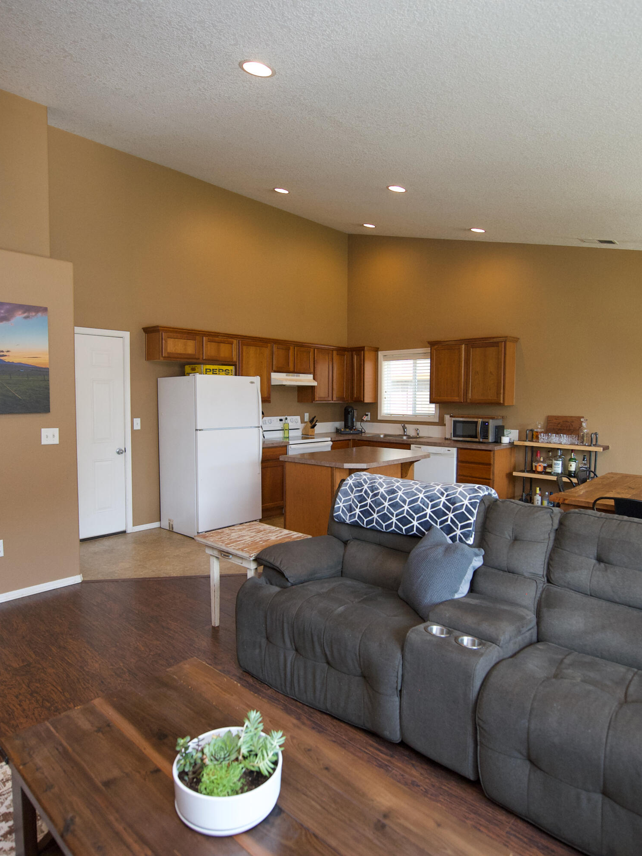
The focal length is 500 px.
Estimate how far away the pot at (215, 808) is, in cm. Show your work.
Edge pixels: (171, 772), (282, 772)
True span ≈ 27.7 cm
Span in pixels = 282 - 171 = 111 px
Depth = focal length · true span / span in pixels = 500 · 27.7 / 111 = 124.8 cm
